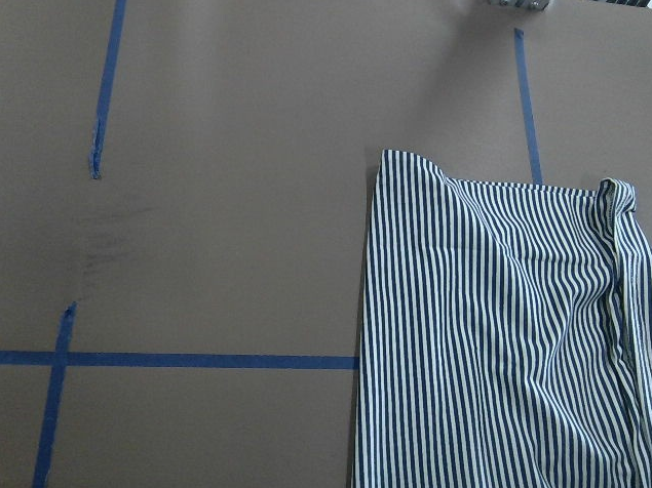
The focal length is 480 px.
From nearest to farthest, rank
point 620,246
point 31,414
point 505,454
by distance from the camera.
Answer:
point 31,414 → point 505,454 → point 620,246

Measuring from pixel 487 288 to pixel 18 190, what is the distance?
0.39 meters

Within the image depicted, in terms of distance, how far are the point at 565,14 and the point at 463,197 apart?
0.27m

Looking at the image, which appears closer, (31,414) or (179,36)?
(31,414)

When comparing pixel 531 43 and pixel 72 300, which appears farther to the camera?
pixel 531 43

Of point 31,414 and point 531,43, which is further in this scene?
point 531,43

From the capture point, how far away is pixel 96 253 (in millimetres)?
375

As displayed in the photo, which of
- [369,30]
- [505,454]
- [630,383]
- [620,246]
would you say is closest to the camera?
[505,454]

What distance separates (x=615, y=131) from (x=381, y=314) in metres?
0.32

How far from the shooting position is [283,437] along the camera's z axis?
1.156 feet

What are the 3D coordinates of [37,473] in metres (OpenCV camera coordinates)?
(-0.198, 0.158, 0.325)

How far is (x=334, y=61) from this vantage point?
46.1 cm

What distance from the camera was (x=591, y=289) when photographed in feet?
1.37

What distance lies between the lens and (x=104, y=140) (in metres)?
0.41

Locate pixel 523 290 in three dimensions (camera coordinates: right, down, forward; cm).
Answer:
(16.6, 3.9, 40.3)

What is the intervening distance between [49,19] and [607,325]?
56.8 centimetres

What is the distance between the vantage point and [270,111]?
435 millimetres

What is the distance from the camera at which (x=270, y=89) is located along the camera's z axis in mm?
442

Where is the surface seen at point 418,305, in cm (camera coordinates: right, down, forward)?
(7.7, 5.1, 39.6)

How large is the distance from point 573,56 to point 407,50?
0.599 ft

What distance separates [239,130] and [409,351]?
9.41 inches

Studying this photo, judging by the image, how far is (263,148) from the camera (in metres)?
0.42

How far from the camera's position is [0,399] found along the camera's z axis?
0.34m
